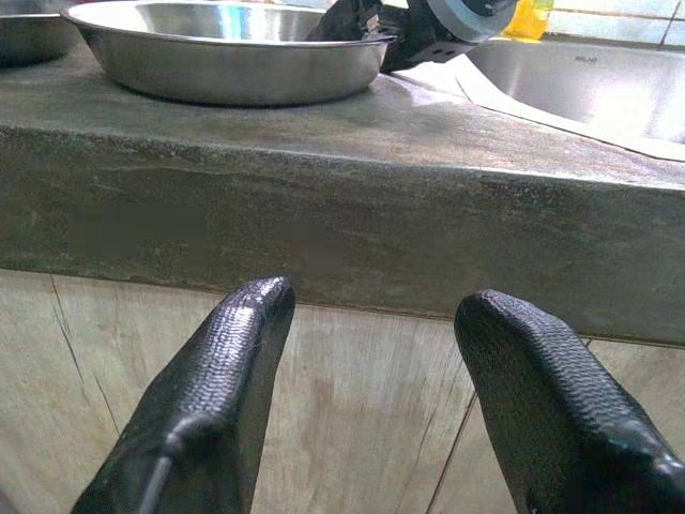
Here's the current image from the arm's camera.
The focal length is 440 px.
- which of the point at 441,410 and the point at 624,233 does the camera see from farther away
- The point at 441,410
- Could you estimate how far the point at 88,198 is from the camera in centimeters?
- 19.5 centimetres
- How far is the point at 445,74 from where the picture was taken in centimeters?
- 33.8 centimetres
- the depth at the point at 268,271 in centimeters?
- 21.0 centimetres
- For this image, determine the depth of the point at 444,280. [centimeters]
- 20.5 centimetres
